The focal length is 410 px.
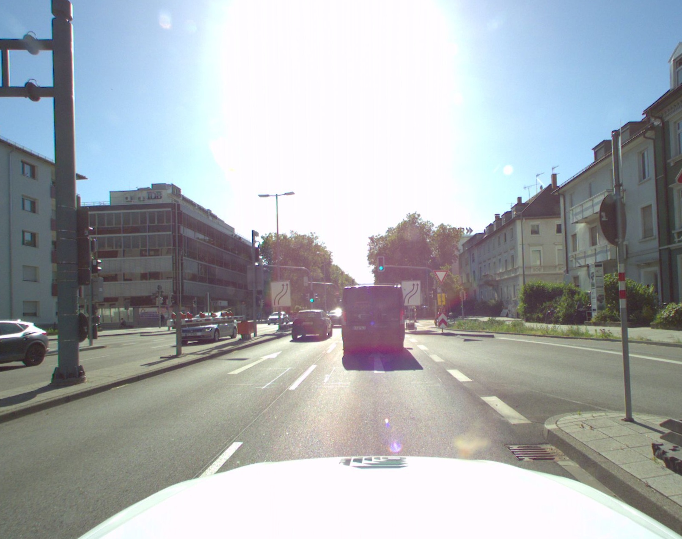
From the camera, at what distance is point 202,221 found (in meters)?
66.6

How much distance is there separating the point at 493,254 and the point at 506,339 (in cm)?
4508

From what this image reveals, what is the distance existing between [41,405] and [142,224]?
191ft

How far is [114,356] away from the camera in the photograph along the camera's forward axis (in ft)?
52.3

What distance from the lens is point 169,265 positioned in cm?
5822

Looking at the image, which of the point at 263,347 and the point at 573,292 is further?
the point at 573,292

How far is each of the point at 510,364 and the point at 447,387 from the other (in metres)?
3.17

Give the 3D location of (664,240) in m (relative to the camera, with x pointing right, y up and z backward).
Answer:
(18.72, 1.67, -22.65)

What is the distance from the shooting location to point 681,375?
690 cm

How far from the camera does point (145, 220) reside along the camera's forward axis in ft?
194

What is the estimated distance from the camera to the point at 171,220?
2323 inches

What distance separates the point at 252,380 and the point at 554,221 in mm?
47057

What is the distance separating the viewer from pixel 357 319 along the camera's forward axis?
1265cm

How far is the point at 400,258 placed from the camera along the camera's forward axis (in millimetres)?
76299

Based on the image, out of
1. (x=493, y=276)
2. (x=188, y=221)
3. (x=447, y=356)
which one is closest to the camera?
(x=447, y=356)

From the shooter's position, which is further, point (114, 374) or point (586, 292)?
point (586, 292)

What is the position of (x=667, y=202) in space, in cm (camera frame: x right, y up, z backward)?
(1861, 373, -2242)

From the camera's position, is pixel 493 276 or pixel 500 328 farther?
pixel 493 276

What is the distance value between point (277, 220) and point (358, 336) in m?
15.4

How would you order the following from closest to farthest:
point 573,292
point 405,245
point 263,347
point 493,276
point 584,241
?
1. point 263,347
2. point 573,292
3. point 584,241
4. point 493,276
5. point 405,245

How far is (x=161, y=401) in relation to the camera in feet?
22.7

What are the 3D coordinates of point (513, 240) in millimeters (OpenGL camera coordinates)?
(21071, 3395, -48882)

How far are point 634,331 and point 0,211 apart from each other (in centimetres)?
4074
